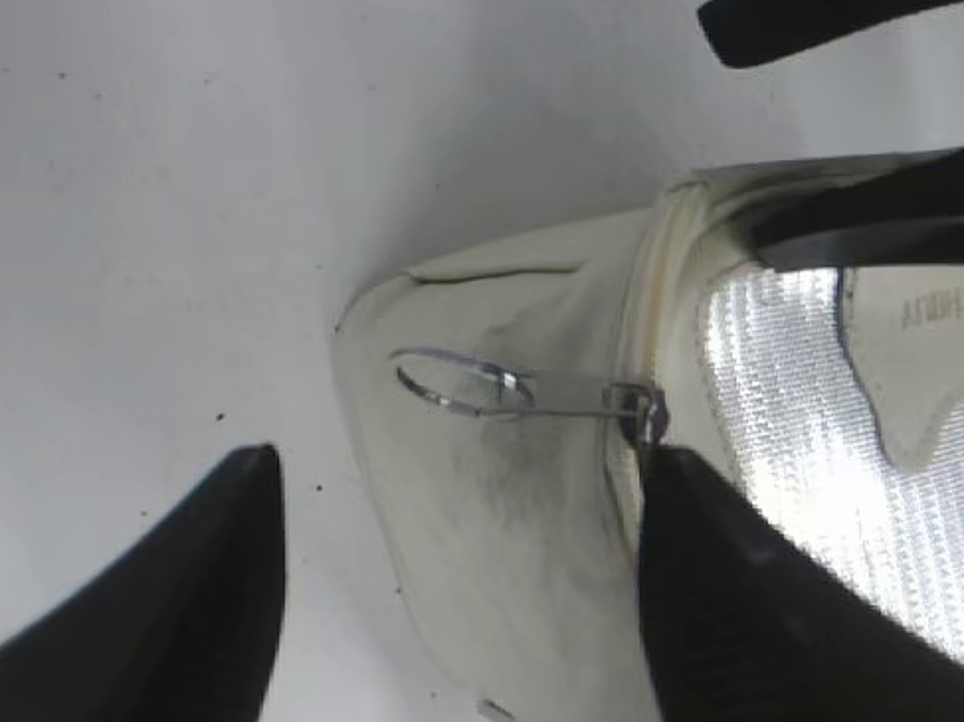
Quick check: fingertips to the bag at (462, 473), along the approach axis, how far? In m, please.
0.090

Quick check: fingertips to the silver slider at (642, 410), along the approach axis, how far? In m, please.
0.052

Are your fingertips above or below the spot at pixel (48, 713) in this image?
Above

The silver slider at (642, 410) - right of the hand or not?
Yes

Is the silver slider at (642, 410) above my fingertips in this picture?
Yes

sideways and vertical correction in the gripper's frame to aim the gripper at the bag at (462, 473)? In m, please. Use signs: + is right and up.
0.001, -0.050

